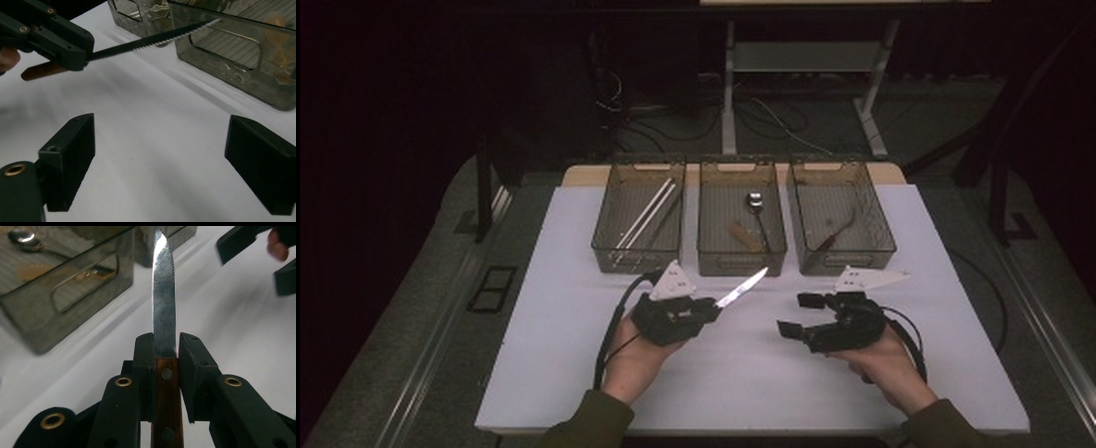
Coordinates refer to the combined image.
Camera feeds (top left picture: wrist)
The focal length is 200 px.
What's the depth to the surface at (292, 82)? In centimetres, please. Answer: 16.3 centimetres
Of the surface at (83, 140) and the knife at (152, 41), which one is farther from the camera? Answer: The knife at (152, 41)
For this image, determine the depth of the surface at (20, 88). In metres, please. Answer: 0.327 metres
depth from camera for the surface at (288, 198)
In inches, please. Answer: 2.8 inches
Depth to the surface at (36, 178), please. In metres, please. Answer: 0.058 metres
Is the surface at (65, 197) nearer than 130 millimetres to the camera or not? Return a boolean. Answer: True
